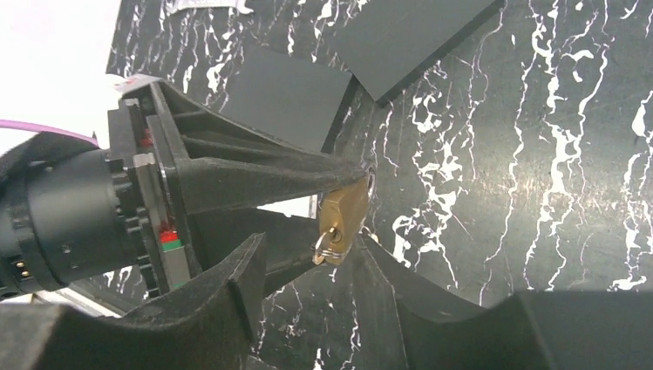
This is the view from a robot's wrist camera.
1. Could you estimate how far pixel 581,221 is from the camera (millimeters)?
344 mm.
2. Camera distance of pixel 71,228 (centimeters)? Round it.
About 15 cm from the camera.
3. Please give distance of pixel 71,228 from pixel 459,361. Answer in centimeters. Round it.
Just about 15 cm.
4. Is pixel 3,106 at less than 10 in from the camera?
No.
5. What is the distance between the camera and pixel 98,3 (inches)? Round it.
I'd estimate 27 in.
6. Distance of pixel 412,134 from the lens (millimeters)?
Approximately 417 mm.
